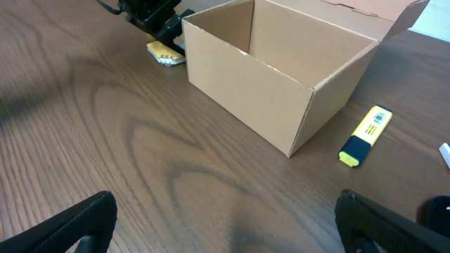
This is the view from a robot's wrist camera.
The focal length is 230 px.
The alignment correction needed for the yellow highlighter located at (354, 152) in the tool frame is 5.7 in right and 2.4 in down.
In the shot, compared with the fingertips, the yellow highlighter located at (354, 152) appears higher.
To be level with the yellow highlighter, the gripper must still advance 5.8 in.
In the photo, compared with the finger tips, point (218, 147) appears higher.
